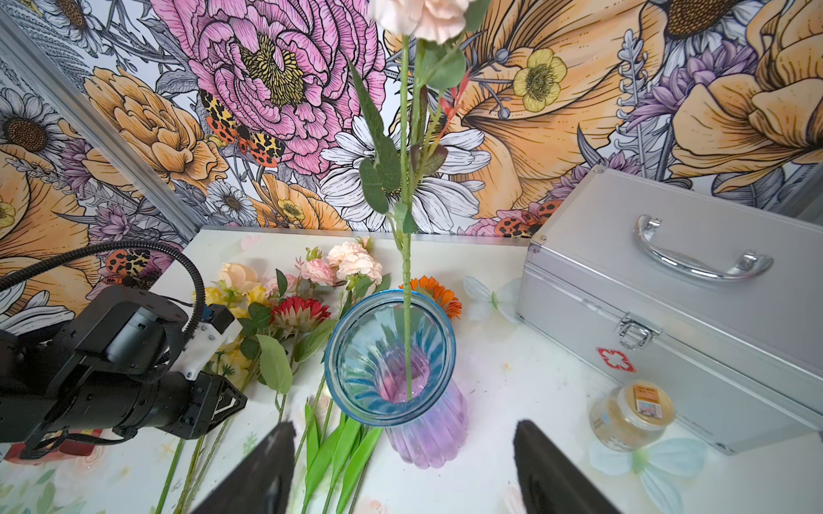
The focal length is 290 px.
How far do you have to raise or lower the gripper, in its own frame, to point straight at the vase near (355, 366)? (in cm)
8.7 cm down

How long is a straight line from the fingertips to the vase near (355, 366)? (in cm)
15.2 cm

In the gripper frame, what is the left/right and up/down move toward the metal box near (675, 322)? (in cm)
24.0 cm to the right; 6.6 cm down

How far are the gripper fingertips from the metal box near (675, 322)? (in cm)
29.0 cm

